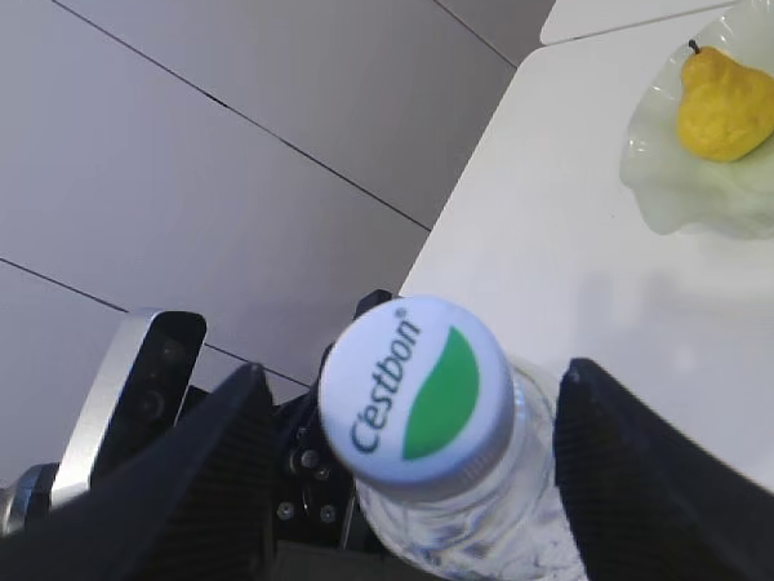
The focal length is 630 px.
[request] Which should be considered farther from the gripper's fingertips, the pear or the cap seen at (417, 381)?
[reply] The pear.
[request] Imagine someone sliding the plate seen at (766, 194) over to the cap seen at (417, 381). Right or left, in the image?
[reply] Left.
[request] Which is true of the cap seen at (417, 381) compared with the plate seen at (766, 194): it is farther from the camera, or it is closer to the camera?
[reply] Closer.
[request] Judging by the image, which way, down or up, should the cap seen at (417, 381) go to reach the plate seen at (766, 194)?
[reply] Up.
